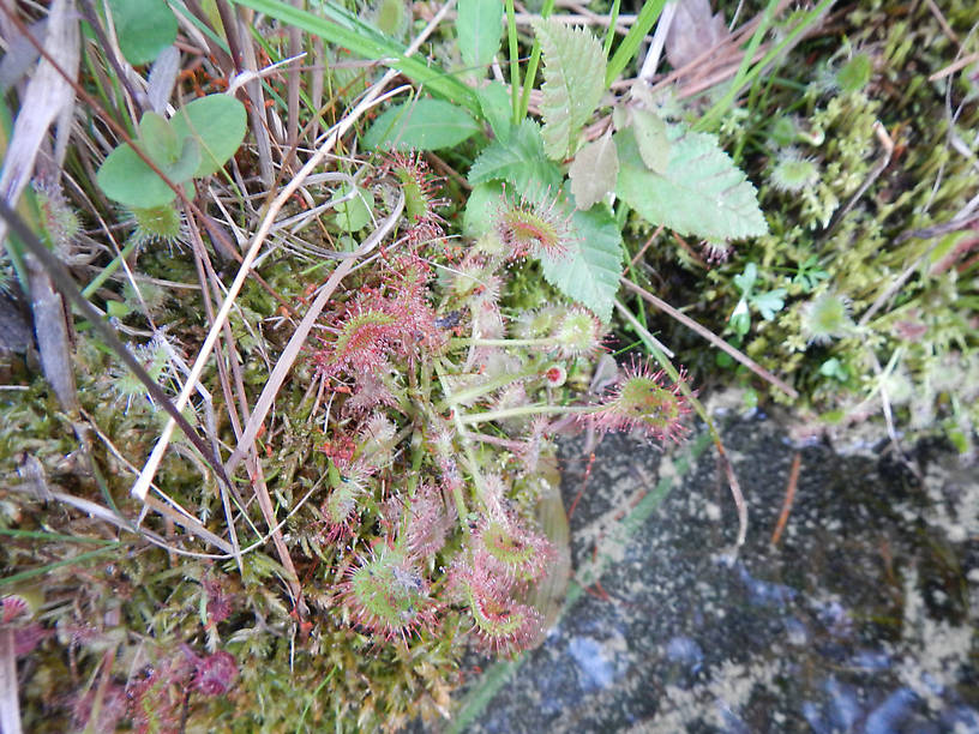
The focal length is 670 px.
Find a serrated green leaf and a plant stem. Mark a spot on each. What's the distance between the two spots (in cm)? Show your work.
Serrated green leaf: at (691, 190), depth ≈ 9.8 cm
Plant stem: at (523, 411), depth ≈ 10.0 cm
Difference in the image plane ≈ 4.1 cm
Depth difference = 10.0 − 9.8 = 0.2 cm
Distance = √(difference in the image plane² + depth difference²) = √(4.1² + 0.2²) = 4.1 cm
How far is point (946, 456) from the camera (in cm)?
11.2
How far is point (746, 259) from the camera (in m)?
0.113
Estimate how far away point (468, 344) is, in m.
0.102
